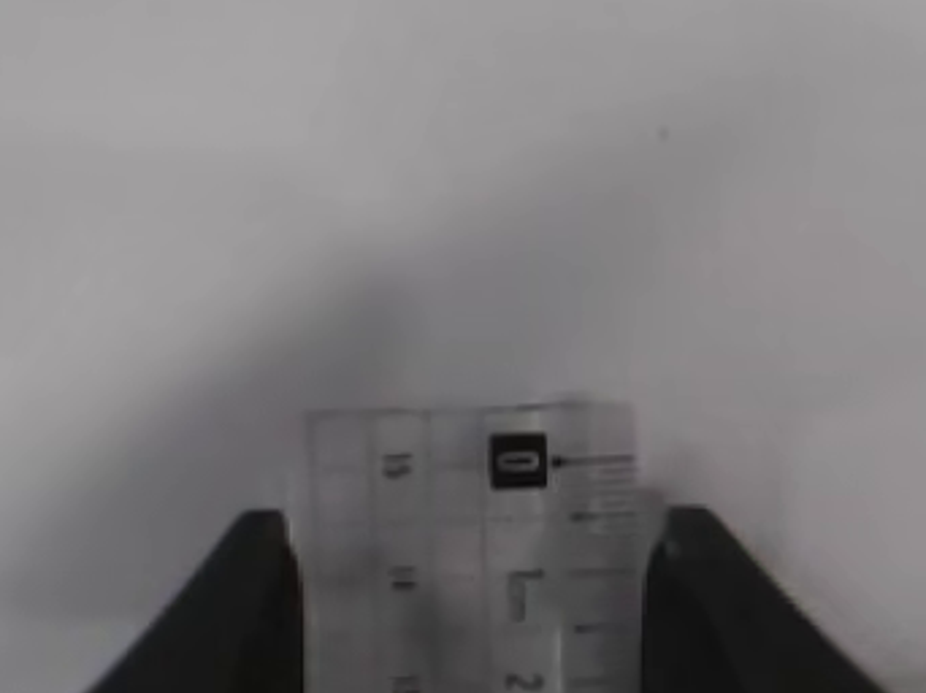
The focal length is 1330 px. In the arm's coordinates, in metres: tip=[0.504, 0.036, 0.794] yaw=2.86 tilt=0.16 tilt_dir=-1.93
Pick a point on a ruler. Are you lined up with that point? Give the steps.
Ruler: pixel (477, 675)
Where the gripper would land: (467, 542)
Gap right in the image ~ 0.000 m
Gap up in the image ~ -0.012 m
Image right, in the arm's axes = (cos(yaw), sin(yaw)) = (cos(2.86), sin(2.86)) = (-0.961, 0.278)
Image up, in the arm's axes = (-sin(yaw), cos(yaw)) = (-0.278, -0.961)
Move = gap right * image right + gap up * image up = 0.000 * (-0.961, 0.278) + (-0.012) * (-0.278, -0.961) = (0.003, 0.012) m
New position = tip + move = (0.504, 0.036) + (0.003, 0.012) = (0.507, 0.048) m
Distance to move = sqrt(0.003**2 + 0.012**2) = 0.012 m
Lined up (within 0.02 m)? 0.012 < 0.02, so yes
